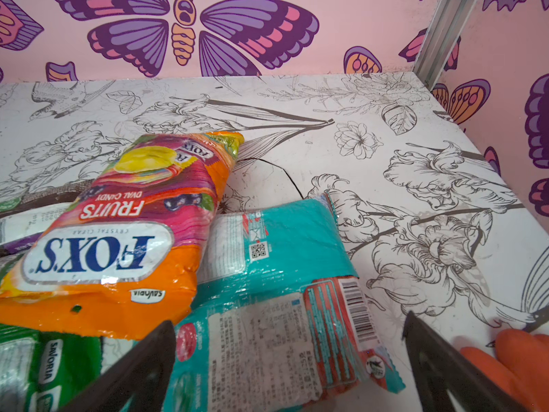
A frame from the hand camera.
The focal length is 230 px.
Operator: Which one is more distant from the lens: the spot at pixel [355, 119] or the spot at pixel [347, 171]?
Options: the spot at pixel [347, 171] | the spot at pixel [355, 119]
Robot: the spot at pixel [355, 119]
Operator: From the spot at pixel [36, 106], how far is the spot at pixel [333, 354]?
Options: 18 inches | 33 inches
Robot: 18 inches
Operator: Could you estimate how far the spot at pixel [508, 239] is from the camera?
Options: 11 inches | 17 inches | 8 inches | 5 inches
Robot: 8 inches
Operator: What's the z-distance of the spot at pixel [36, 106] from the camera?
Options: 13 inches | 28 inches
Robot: 13 inches
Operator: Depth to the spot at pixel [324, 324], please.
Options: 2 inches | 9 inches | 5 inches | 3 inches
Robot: 5 inches
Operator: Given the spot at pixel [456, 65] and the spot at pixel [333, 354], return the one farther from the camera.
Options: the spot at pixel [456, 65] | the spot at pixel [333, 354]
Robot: the spot at pixel [456, 65]
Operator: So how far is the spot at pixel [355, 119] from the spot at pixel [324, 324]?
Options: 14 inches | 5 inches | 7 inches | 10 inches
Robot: 10 inches
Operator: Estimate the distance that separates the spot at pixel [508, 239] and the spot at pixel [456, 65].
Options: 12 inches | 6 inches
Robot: 12 inches
